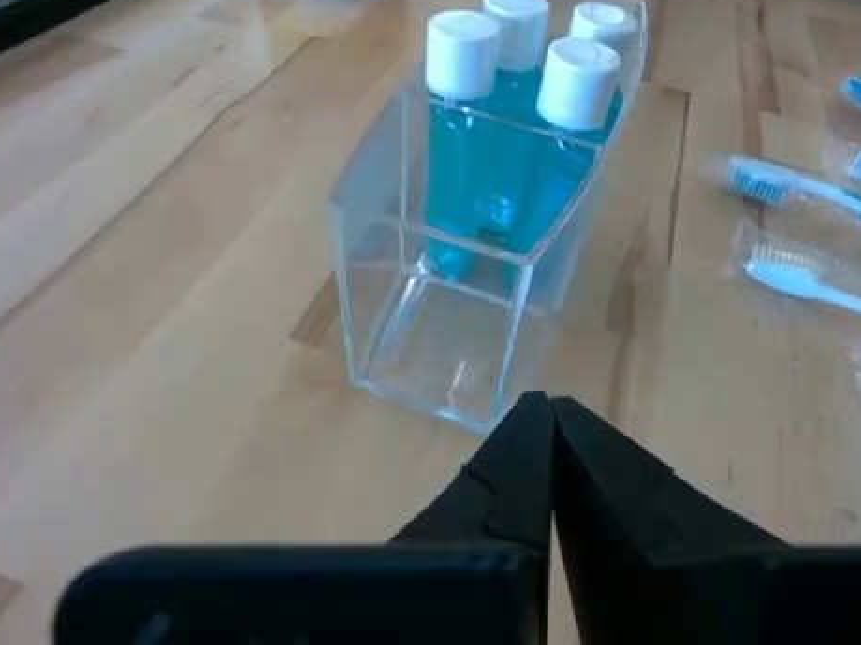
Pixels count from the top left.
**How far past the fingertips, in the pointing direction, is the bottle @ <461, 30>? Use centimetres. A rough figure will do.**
11 centimetres

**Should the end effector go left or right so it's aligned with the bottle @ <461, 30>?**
left

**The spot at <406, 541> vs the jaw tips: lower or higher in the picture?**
lower

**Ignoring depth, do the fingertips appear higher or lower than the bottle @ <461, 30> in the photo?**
lower

